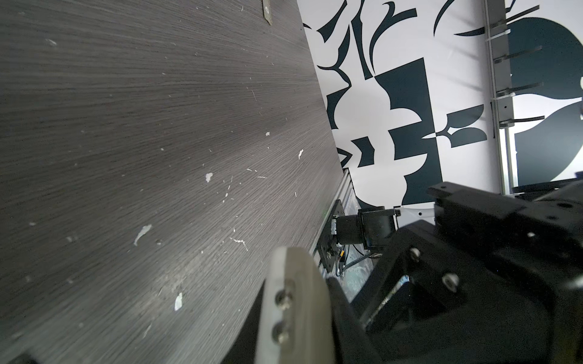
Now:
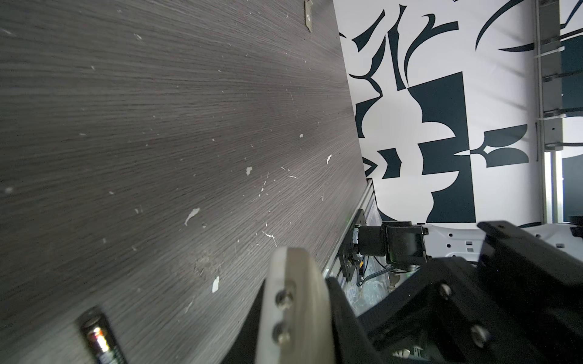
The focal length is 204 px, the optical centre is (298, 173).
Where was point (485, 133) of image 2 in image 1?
[448, 115]
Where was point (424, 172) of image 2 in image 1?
[396, 157]
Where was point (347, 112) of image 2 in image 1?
[318, 105]
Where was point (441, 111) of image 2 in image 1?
[407, 97]
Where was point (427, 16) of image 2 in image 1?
[387, 4]
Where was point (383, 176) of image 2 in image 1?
[359, 165]
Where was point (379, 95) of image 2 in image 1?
[348, 85]
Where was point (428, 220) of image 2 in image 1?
[403, 202]
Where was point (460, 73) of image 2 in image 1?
[421, 59]
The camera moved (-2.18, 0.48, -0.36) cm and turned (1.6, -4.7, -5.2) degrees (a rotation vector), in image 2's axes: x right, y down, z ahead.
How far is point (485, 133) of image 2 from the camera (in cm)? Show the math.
In image 1: (448, 115)
Lens distortion: small
With the camera's turn undone = (448, 115) rotated by (-1.6, 4.7, 5.2) degrees = (479, 133)
Disparity in x = 479 - 485 = -6 px, too small to triangulate
Estimated depth: about 56.4 cm
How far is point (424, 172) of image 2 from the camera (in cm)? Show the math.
In image 1: (396, 157)
Lens distortion: small
With the camera's turn undone = (396, 157) rotated by (-1.6, 4.7, 5.2) degrees = (418, 172)
Disparity in x = 418 - 424 = -6 px, too small to triangulate
Estimated depth: about 66.1 cm
